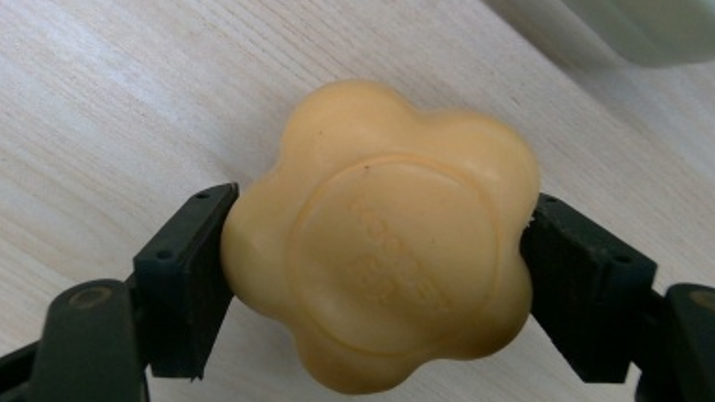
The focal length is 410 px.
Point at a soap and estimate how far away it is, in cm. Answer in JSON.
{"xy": [371, 232], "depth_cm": 7.0}
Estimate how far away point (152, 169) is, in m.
0.118
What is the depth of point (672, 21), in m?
0.090
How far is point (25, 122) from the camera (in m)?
0.115
